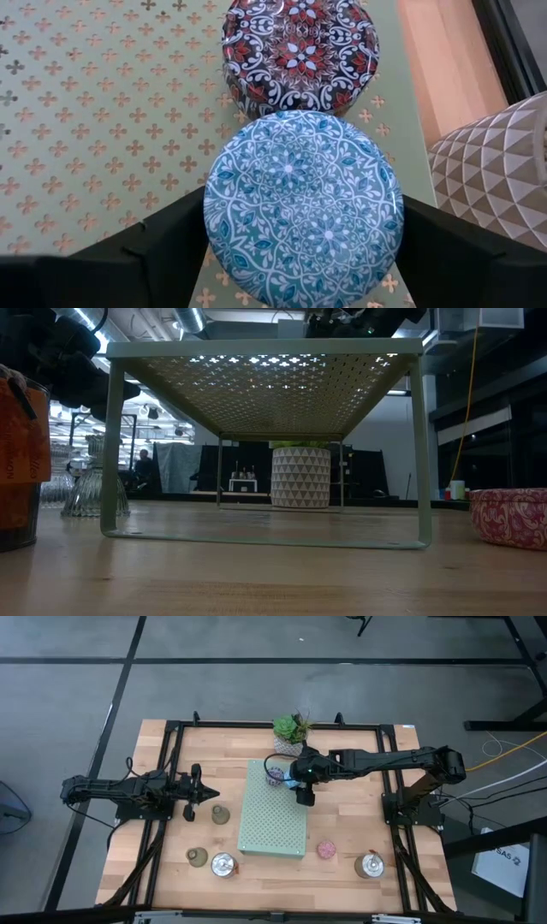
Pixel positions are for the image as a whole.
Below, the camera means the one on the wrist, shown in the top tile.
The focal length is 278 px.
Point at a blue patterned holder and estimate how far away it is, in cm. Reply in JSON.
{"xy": [303, 205], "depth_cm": 8.3}
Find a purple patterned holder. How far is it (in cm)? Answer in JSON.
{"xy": [299, 51], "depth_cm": 10.4}
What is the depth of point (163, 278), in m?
0.07
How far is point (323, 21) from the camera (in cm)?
10.9
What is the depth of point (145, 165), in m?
0.12
